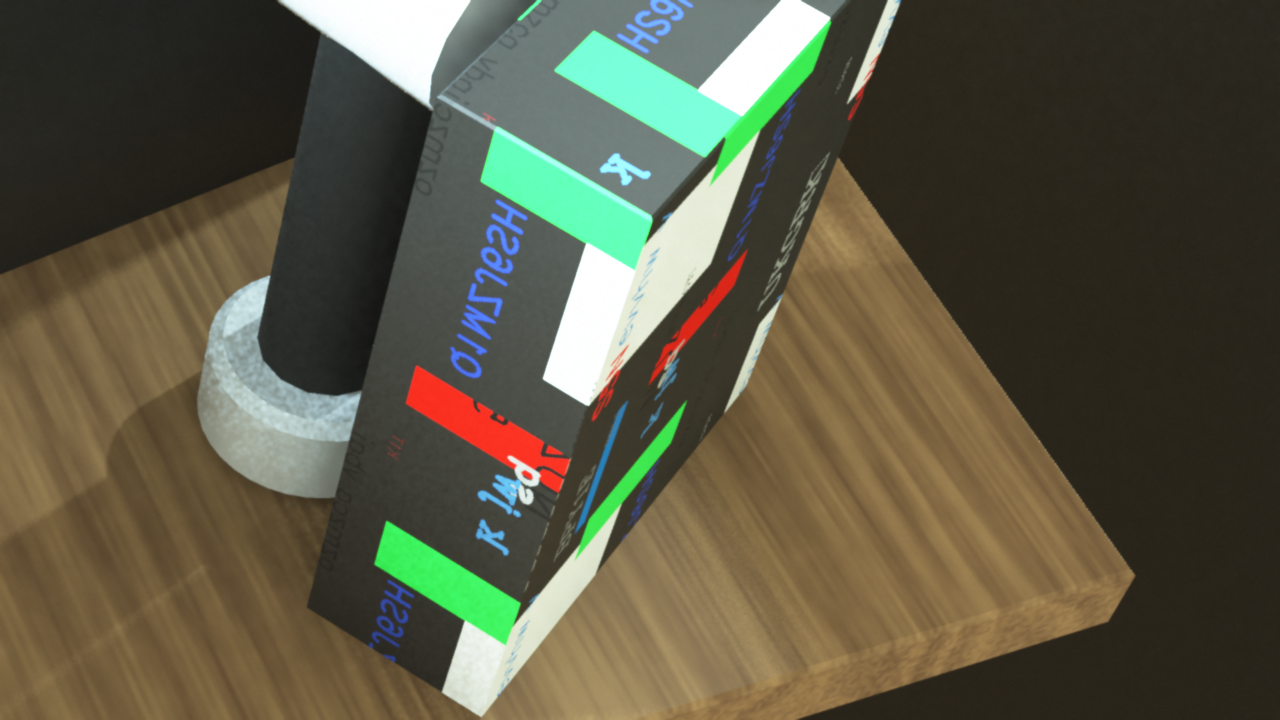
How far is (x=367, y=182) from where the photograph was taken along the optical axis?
79.0 cm

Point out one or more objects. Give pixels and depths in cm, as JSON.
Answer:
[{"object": "box", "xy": [576, 307], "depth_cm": 71.3}]

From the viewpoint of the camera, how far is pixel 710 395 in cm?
89.2

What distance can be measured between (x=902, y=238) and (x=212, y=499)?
797 mm

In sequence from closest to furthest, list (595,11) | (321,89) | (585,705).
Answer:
(595,11), (321,89), (585,705)

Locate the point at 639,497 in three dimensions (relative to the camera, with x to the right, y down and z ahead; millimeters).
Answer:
(0, 42, 875)

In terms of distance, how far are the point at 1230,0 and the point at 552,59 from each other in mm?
688

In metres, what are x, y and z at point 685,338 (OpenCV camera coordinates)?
(0.013, -0.006, 0.803)

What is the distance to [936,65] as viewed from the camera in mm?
1540

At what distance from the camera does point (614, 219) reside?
689 millimetres

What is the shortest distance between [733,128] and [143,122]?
0.843 feet

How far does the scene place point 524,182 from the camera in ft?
2.285

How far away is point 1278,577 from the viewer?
4.530 ft

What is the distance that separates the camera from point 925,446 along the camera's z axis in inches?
37.34

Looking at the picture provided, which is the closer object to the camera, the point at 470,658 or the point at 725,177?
the point at 725,177

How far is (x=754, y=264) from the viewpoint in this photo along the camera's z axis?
839 millimetres

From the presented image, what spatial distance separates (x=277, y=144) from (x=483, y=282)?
250mm

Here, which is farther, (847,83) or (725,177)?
(847,83)
